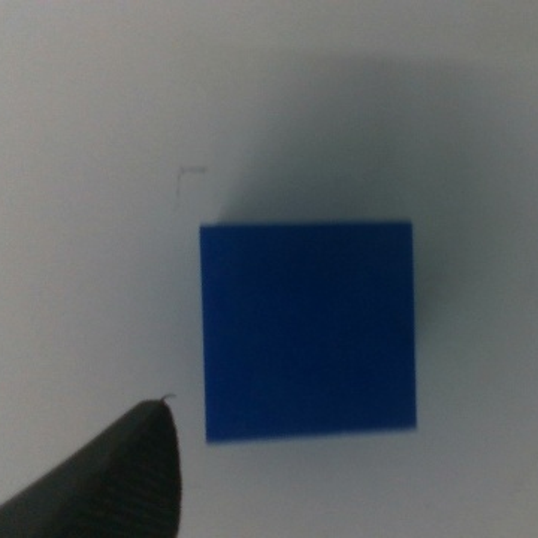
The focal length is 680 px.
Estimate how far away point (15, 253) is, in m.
0.190
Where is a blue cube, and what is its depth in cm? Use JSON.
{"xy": [308, 283], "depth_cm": 18.3}
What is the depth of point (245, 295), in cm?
18.2
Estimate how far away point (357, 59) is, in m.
0.203
